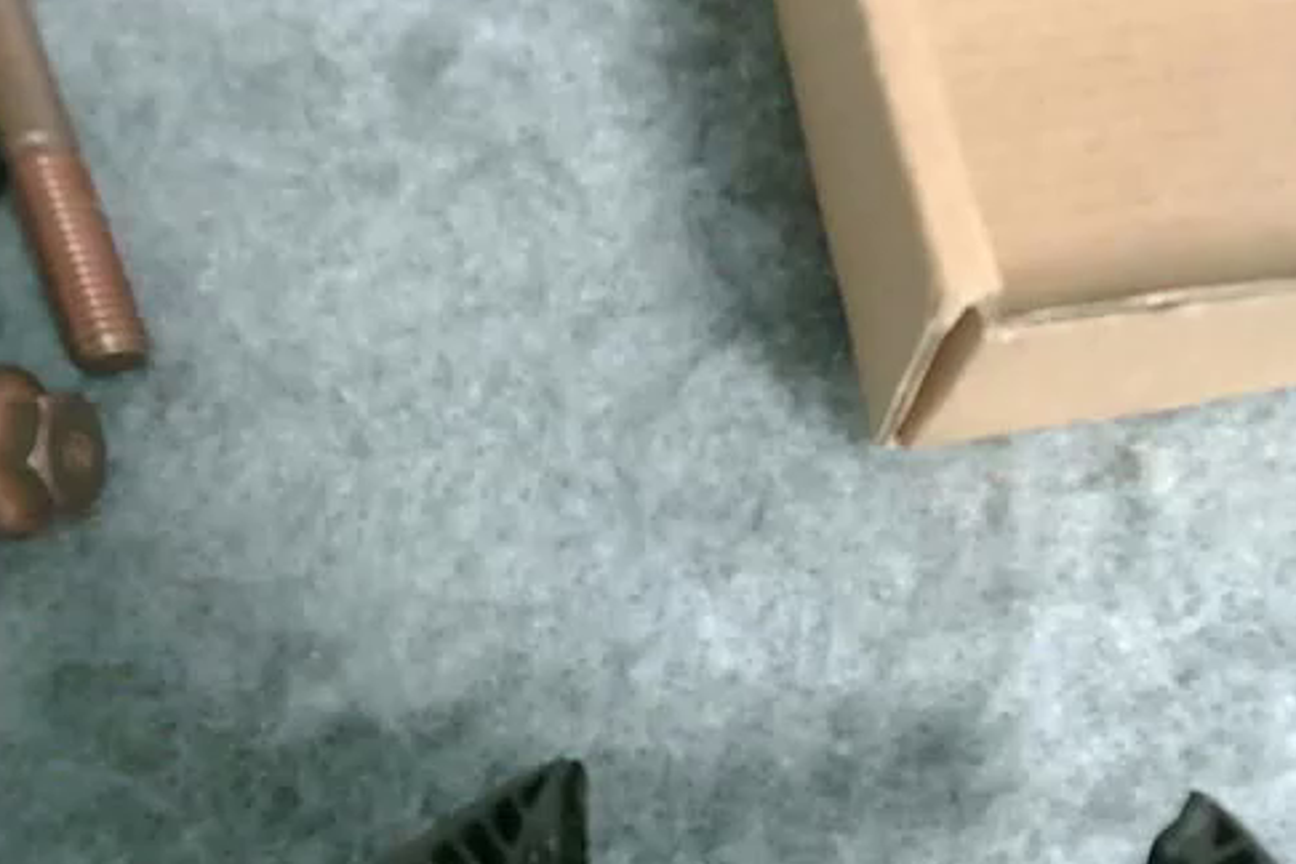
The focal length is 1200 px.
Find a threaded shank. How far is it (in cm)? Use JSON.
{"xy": [62, 214], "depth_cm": 15.0}
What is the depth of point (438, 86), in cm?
16.5
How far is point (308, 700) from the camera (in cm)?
14.8
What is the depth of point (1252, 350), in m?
0.139
